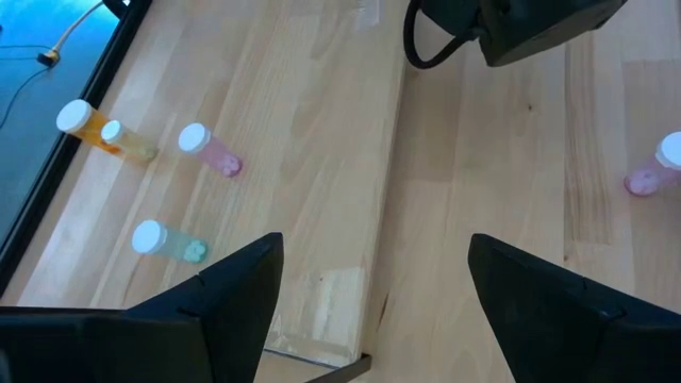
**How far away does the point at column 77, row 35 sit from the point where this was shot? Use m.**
Somewhere near 0.615 meters.

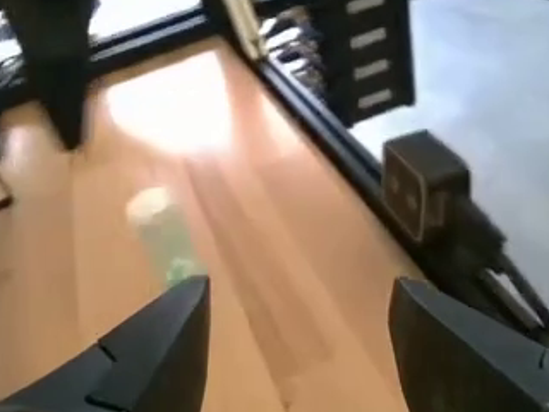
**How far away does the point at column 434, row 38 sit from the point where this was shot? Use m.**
Somewhere near 2.456 meters.

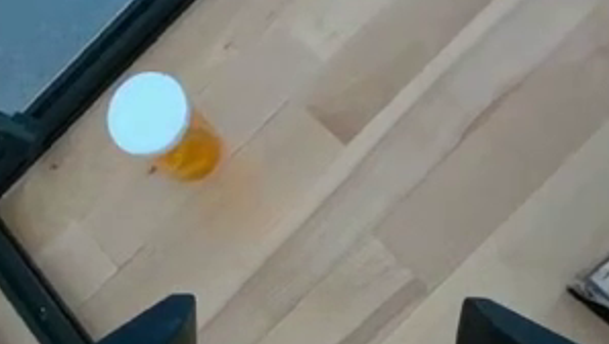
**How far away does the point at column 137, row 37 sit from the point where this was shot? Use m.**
Somewhere near 0.429 meters.

